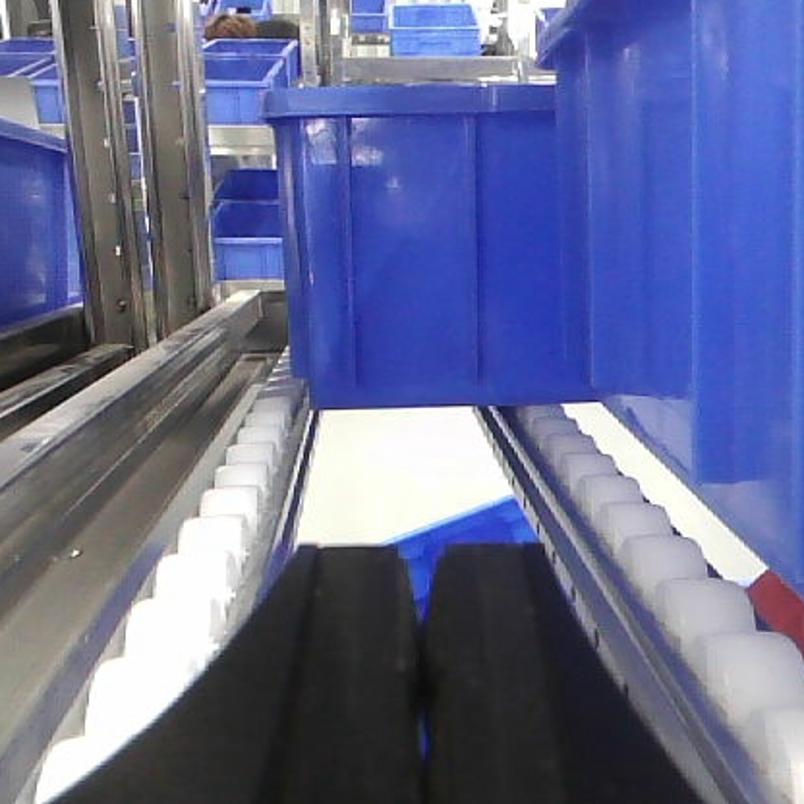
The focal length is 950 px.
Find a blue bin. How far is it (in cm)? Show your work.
Location: (431, 296)
Opposite edges: (417, 86), (441, 402)
Size in pixels = √((441 - 417)² + (402 - 86)²) = 317 px
True size ≈ 18.1 cm
Distance = focal length × true size / size in pixels = 950 × 18.1 / 317 = 54.2 cm
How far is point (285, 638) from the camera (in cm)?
9.0
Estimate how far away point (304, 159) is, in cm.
52.5
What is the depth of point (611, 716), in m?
0.079
